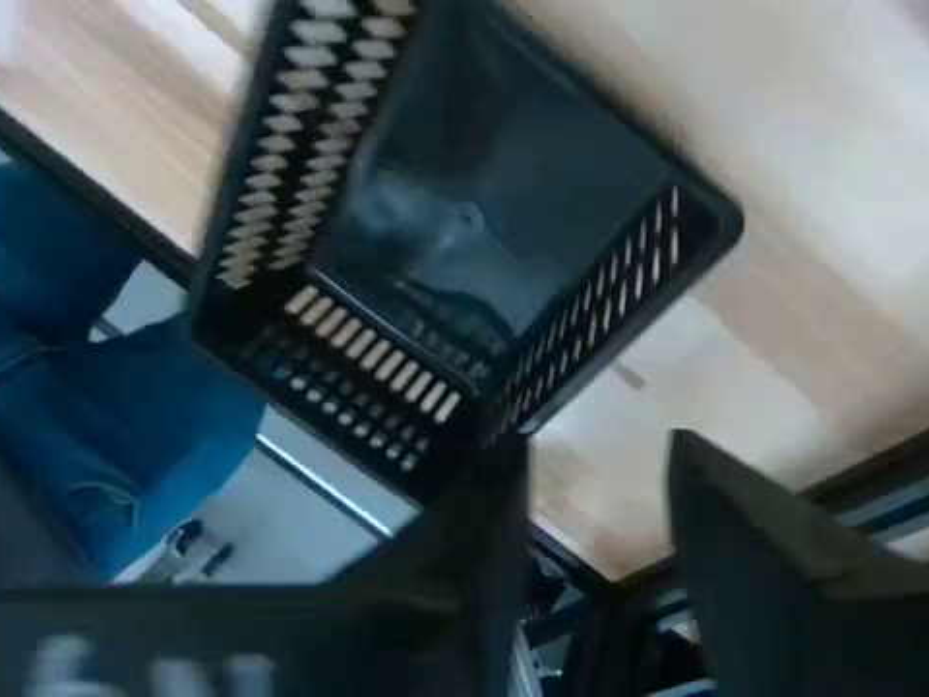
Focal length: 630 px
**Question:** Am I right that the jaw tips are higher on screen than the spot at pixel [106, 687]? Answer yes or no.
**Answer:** yes

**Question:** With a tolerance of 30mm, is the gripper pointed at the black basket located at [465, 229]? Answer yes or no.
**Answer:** no

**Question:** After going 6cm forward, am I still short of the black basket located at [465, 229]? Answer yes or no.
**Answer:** yes

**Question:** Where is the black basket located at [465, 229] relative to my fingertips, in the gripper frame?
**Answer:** left: 36mm; up: 20mm; forward: 122mm

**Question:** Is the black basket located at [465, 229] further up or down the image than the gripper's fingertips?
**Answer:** up

